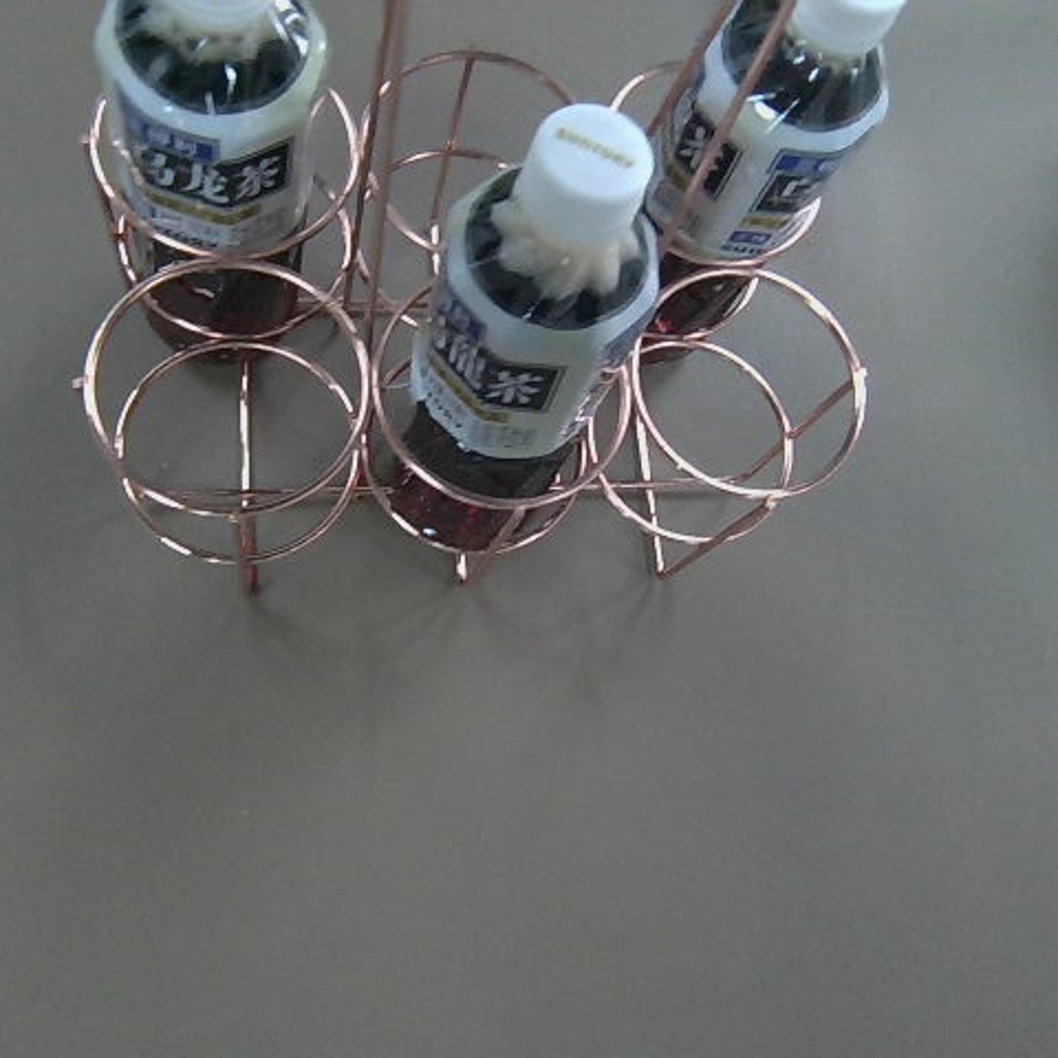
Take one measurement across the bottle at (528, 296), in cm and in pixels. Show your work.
True span ≈ 5.6 cm
Opposite edges: (442, 274), (644, 327)
Apparent span = √((644 - 442)² + (327 - 274)²) = 209 px
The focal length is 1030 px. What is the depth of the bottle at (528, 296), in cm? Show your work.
Depth = focal length × true span / apparent span = 1030 × 5.6 / 209 = 27.6 cm
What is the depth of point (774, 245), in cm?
37.1
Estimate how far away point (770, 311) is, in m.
0.508
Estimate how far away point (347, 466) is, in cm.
44.2
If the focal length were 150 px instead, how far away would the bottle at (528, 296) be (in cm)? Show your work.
Depth = focal length × true span / apparent span = 150 × 5.6 / 209 = 4.0 cm
